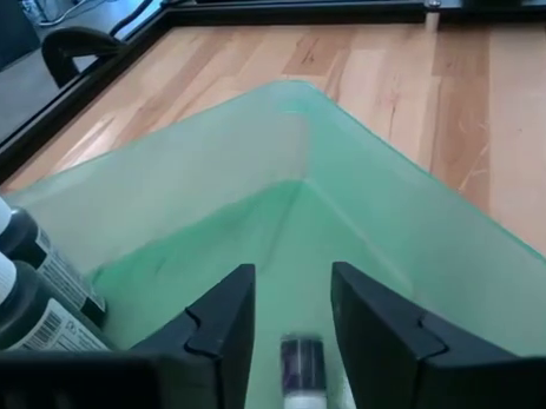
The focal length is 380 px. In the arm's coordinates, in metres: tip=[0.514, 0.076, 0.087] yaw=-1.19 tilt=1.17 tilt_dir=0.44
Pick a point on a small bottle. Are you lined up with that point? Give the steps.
Small bottle: pixel (301, 376)
Going straight down, the gripper lands at: (309, 378)
Gap right in the picture ≈ -0.003 m
Gap up in the picture ≈ 0.001 m
Picture right, in the arm's axes = (cos(yaw), sin(yaw)) = (cos(-1.19), sin(-1.19)) = (0.372, -0.928)
Picture up, in the arm's axes = (-sin(yaw), cos(yaw)) = (0.928, 0.372)
Move = gap right × picture right + gap up × picture up = -0.003 × (0.372, -0.928) + 0.001 × (0.928, 0.372) = (0.000, 0.003) m
Goal = tip + move = (0.514, 0.076) + (0.000, 0.003) = (0.514, 0.079) m
Length of the move = √(0.000² + 0.003²) = 0.003 m
Lined up (within 0.02 m)? 0.003 < 0.02, so yes
